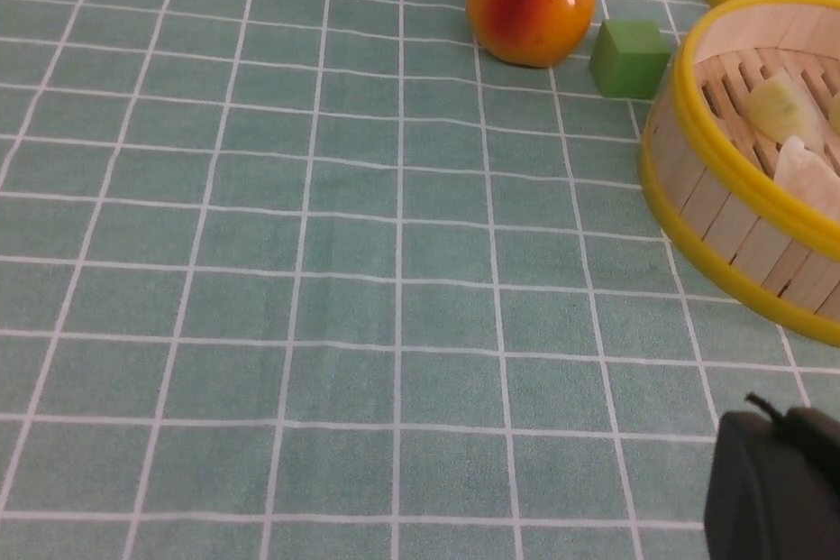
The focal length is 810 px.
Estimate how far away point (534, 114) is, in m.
0.49
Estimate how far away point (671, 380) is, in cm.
38.0
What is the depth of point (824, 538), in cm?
8.7
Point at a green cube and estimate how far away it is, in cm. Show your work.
Location: (633, 50)
Opposite edges: (630, 20), (630, 97)
Span in pixels = 97 - 20 = 77 px
True span ≈ 4.7 cm
Distance from the camera = focal length × true span / span in pixels = 810 × 4.7 / 77 = 49.4 cm
